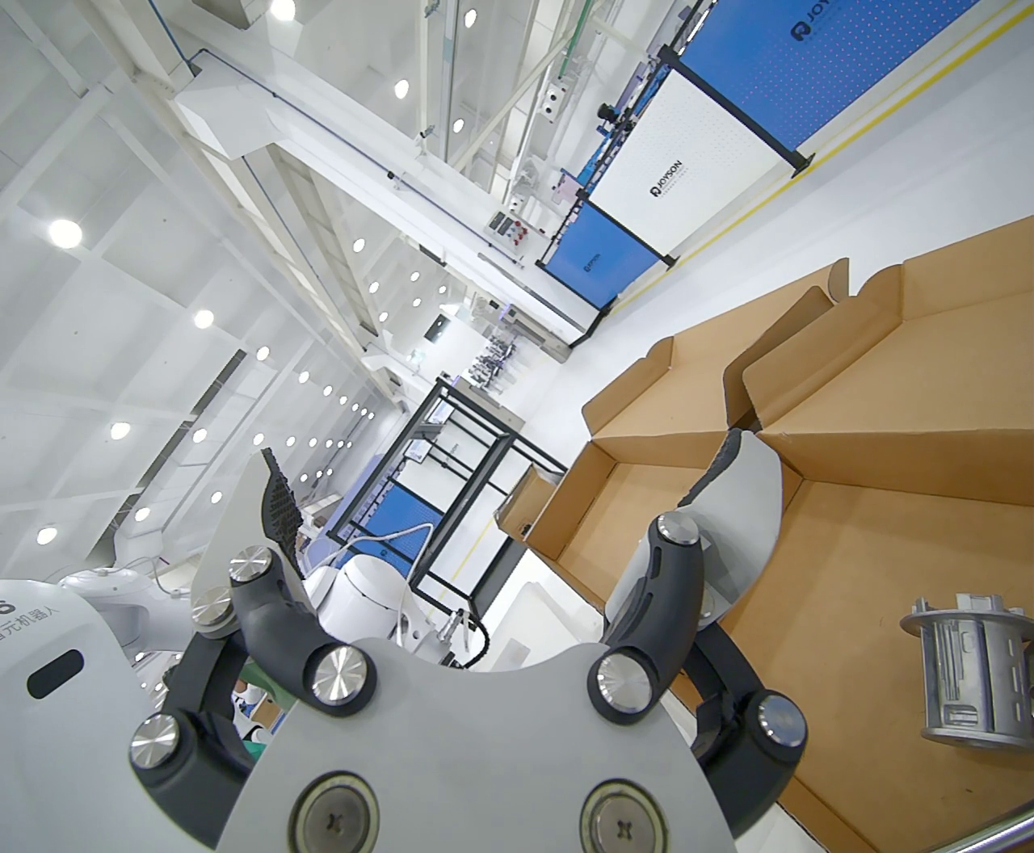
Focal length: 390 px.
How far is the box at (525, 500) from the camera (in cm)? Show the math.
Physical size ≈ 29.2 cm
Edges: (505, 531), (544, 471)
Apparent size = √((544 − 505)² + (531 − 471)²) = 72 px
Distance from the camera = focal length × physical size ÷ apparent size = 390 × 29.2 ÷ 72 = 158.2 cm
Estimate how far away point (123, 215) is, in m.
2.399
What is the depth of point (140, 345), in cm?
301.4
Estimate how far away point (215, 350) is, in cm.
375.2
